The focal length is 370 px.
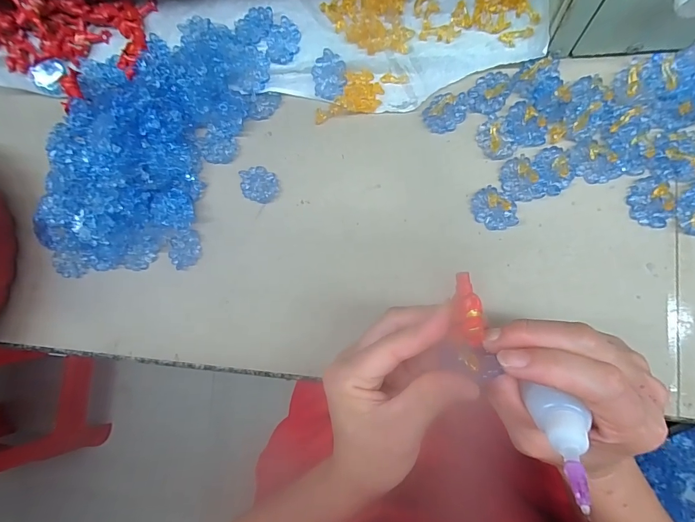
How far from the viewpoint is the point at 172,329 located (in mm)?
337

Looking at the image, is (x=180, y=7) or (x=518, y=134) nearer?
(x=518, y=134)

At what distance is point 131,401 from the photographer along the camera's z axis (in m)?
1.139

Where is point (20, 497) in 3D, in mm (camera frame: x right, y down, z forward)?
(-1021, 738, 1146)

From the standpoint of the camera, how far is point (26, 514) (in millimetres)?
1240

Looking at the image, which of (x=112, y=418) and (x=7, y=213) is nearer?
(x=7, y=213)

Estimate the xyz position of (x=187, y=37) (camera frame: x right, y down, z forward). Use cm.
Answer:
(-14.4, -20.0, 33.0)

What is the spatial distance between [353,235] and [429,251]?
0.217ft

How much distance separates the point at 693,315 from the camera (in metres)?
0.272

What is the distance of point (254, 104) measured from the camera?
13.26 inches

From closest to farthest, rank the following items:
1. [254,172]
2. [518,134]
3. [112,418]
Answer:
1. [518,134]
2. [254,172]
3. [112,418]

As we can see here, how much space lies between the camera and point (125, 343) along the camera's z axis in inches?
13.53

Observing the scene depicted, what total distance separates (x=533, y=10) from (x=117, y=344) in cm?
46.0

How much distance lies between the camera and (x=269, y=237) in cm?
33.2

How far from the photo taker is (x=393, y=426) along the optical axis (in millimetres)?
199

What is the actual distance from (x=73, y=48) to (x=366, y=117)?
0.936ft

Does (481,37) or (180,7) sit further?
(180,7)

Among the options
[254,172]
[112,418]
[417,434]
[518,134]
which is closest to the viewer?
[417,434]

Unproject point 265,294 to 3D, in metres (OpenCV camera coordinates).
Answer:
(-0.073, 0.030, 0.331)

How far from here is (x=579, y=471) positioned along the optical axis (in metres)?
0.147

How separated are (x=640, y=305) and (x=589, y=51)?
203 millimetres

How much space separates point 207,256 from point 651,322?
1.203 ft

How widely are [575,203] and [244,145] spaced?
0.947ft
